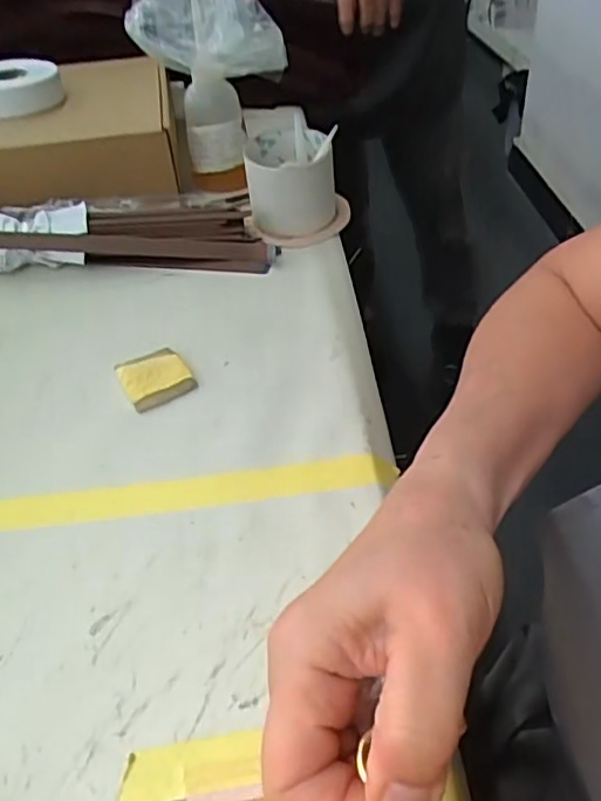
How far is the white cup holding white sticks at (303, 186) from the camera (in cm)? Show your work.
Edge pixels: (299, 110), (299, 245)
True size ≈ 12.9 cm
Size in pixels = 245 - 110 = 135 px
Focal length ≈ 680 px
Distance = focal length · true size / size in pixels = 680 · 12.9 / 135 = 65.0 cm
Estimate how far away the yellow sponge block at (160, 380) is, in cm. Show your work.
Edge pixels: (124, 393), (187, 363)
True size ≈ 5.0 cm
Size in pixels = √((187 - 124)² + (393 - 363)²) = 70 px
Distance = focal length · true size / size in pixels = 680 · 5.0 / 70 = 48.6 cm
